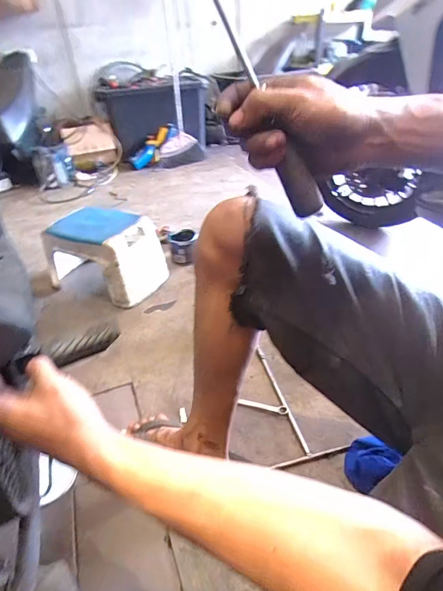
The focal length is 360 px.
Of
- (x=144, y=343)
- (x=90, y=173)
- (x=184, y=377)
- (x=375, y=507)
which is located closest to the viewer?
(x=375, y=507)

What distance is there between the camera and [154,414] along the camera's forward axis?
78.8 cm

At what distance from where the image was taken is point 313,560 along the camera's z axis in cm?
22.8

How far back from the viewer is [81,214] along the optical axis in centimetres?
120.4

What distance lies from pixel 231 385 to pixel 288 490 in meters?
0.268

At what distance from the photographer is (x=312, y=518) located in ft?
0.797

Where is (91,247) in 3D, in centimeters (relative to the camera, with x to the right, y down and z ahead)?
(-37.8, -14.1, 105.4)

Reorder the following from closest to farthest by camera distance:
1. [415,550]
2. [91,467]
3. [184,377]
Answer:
[415,550] < [91,467] < [184,377]

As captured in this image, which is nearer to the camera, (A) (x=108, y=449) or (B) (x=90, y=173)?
(A) (x=108, y=449)

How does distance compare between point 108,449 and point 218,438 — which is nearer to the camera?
point 108,449

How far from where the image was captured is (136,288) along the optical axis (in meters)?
1.113

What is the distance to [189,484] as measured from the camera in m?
0.269

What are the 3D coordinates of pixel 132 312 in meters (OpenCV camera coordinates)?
(-0.266, 0.051, 1.087)

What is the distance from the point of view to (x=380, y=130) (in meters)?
0.292

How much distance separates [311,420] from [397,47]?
96.2 cm

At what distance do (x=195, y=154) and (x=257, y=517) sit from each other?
9.179ft

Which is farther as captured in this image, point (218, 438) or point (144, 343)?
point (144, 343)

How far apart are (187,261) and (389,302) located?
3.177 feet

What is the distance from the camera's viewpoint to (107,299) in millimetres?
1144

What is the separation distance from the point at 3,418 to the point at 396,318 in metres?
0.397

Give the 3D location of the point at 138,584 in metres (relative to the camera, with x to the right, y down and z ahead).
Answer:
(-0.122, 0.424, 0.532)

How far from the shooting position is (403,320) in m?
0.406
